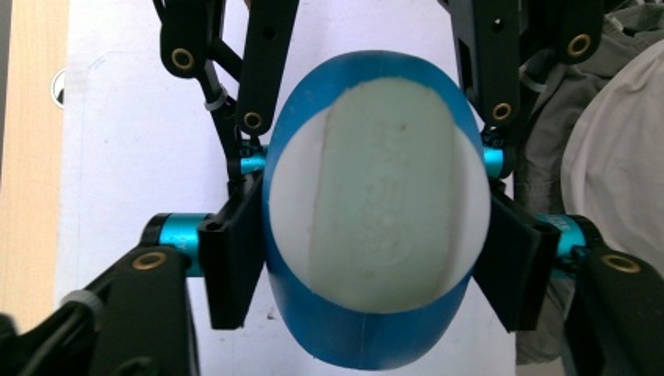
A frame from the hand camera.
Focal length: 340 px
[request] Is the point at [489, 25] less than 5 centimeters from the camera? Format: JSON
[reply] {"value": false}
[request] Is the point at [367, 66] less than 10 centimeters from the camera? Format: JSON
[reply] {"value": true}
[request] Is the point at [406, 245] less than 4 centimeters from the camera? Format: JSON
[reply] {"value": false}
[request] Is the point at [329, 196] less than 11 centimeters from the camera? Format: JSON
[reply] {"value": true}
